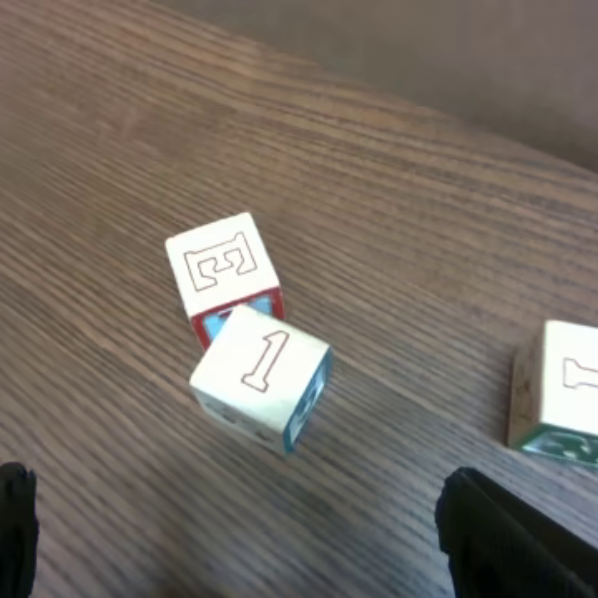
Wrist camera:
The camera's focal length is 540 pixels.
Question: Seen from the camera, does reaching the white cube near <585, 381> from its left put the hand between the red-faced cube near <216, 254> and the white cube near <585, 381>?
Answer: Yes

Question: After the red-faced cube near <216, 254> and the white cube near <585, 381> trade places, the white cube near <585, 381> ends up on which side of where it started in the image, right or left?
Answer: Left

